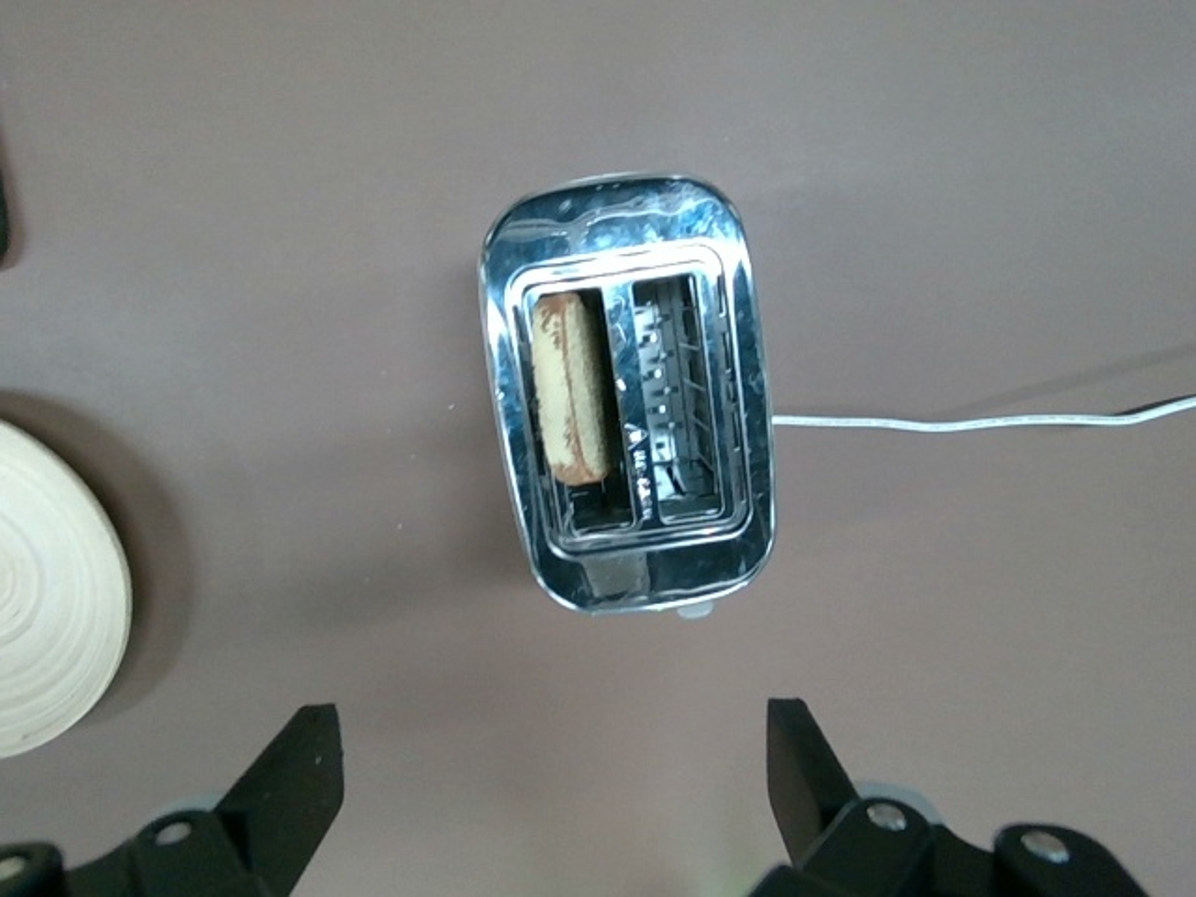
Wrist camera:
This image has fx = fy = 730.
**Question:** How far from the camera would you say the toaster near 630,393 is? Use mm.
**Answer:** 407mm

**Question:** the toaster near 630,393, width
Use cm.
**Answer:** 15.2cm

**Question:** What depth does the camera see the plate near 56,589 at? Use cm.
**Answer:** 59.0cm

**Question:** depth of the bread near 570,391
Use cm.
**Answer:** 40.9cm

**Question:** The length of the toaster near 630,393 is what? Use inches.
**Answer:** 9.7in

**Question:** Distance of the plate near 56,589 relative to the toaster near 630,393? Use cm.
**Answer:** 52.1cm

